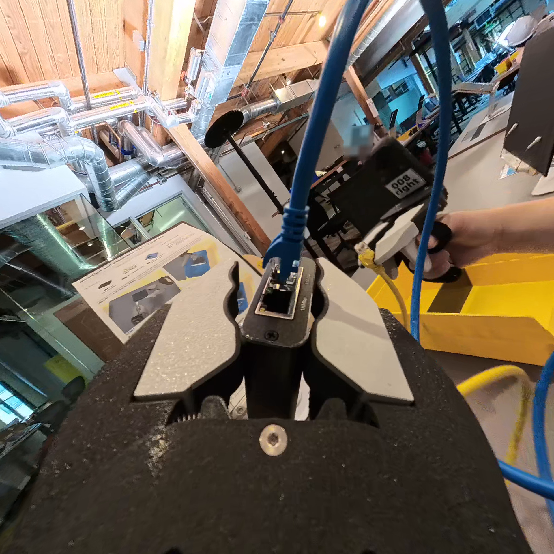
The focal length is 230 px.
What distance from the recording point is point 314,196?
267.0 cm

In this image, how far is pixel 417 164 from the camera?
0.28 meters

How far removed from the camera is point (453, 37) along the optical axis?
473.7cm

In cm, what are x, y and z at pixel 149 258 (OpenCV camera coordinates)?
(-29.1, -4.3, 53.0)

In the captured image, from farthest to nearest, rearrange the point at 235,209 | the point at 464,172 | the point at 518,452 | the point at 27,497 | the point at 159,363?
the point at 27,497 > the point at 235,209 > the point at 464,172 > the point at 518,452 > the point at 159,363

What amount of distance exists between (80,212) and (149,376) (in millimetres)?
3581

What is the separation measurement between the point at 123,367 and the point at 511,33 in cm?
448.3

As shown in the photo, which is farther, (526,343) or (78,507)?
(526,343)

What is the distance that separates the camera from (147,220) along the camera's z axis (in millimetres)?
4348

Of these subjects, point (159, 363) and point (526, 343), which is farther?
point (526, 343)

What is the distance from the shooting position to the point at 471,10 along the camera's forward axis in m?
4.39

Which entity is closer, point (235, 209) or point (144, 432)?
point (144, 432)

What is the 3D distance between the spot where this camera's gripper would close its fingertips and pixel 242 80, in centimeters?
480.7

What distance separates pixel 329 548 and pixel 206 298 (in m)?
0.08

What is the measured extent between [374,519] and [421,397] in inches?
1.27

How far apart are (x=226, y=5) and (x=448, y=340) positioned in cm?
308.9

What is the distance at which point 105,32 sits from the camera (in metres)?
2.27

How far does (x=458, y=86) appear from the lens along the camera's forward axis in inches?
68.36

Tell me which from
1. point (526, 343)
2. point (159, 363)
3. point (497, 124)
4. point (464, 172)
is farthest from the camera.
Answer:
point (497, 124)

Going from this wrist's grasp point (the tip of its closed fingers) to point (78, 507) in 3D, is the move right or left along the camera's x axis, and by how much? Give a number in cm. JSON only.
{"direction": "left", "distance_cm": 3.3}

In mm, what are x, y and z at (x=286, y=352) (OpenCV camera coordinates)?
(3, 23, 72)

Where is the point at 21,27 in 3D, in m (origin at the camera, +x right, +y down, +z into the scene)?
(-2.047, -1.999, 1.862)

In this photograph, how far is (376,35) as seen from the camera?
473.5cm

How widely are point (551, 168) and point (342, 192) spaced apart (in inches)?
36.51

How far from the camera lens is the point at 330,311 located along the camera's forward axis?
0.294ft

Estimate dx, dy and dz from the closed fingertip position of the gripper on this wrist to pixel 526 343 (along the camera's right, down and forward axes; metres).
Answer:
(0.323, 0.094, 0.156)

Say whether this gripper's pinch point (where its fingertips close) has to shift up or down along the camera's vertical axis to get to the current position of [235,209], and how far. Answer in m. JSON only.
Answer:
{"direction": "up", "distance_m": 0.913}
